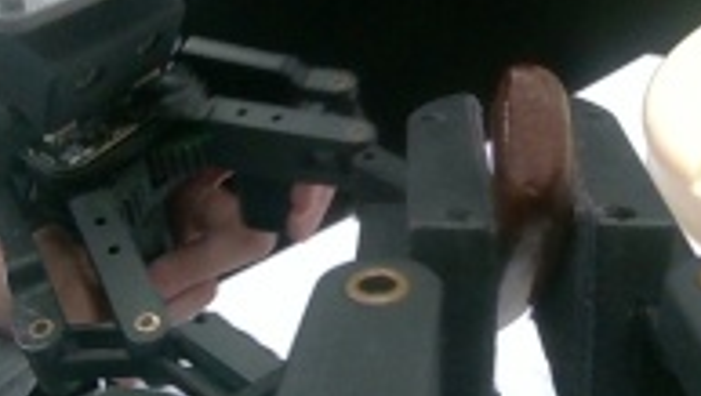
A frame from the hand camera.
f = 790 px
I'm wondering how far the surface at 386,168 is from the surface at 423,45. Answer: 1.14 meters
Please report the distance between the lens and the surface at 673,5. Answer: 1.47 meters
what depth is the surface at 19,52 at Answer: 0.20 meters
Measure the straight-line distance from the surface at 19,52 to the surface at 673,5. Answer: 1.50 meters
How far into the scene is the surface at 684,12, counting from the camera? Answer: 1.48 meters
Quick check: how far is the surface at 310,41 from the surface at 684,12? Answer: 0.77 meters
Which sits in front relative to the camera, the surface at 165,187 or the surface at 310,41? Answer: the surface at 165,187
